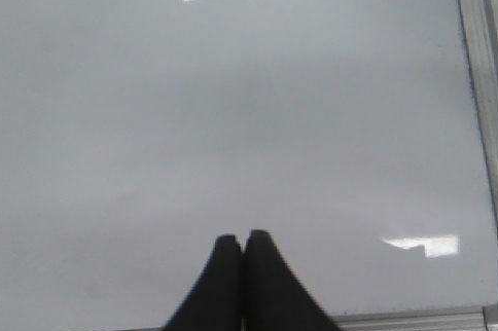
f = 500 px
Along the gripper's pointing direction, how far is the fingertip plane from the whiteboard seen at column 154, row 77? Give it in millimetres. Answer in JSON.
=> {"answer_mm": 132}
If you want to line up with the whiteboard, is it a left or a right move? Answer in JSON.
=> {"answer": "left"}
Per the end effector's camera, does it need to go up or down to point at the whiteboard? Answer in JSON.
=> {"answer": "up"}
